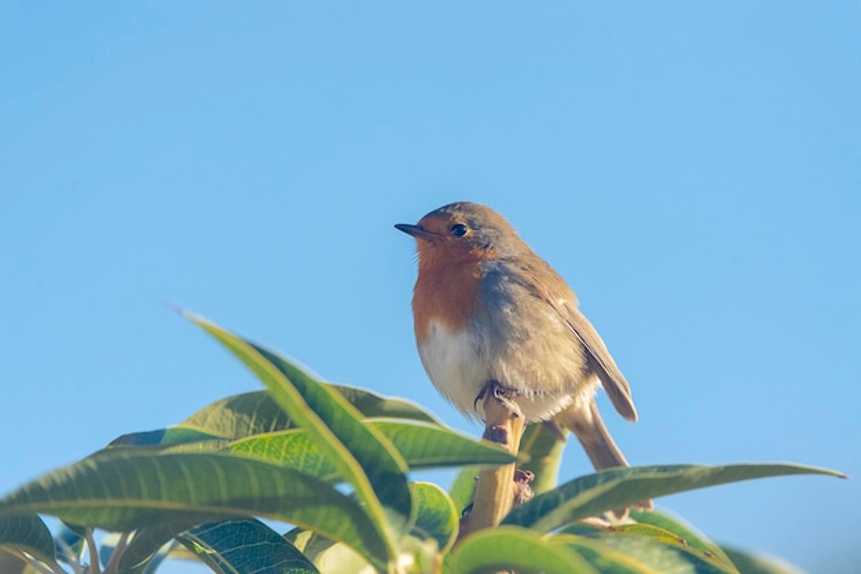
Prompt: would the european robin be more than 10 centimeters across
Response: no

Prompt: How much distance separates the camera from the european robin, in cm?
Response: 56.8 centimeters

